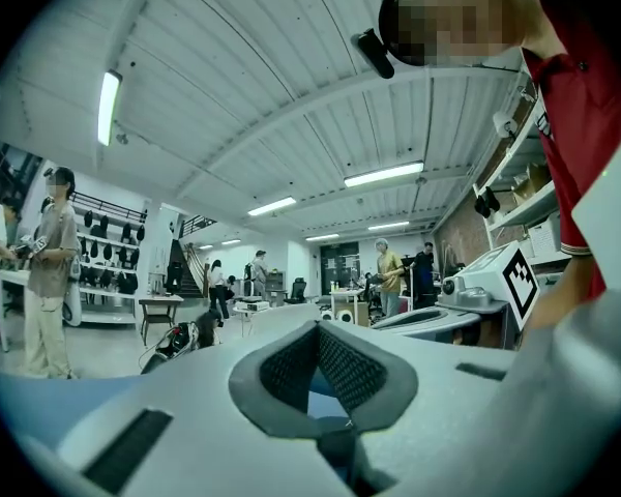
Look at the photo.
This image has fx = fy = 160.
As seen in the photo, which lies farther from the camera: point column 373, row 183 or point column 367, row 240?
point column 367, row 240

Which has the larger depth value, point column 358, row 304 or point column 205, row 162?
point column 358, row 304

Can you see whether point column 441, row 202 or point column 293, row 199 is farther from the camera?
point column 441, row 202

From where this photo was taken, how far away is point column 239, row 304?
approx. 5.9 feet

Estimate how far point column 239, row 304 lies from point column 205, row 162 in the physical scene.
approx. 8.0 feet

